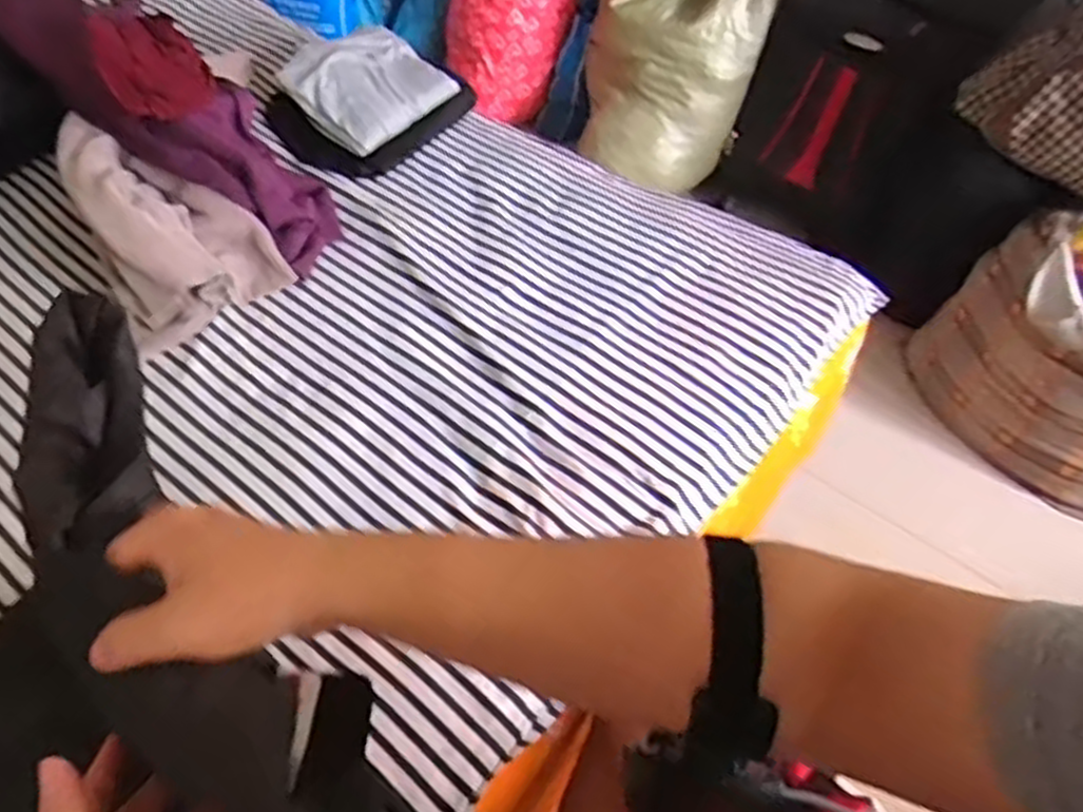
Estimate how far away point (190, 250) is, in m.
0.90
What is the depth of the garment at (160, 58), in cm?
99.1
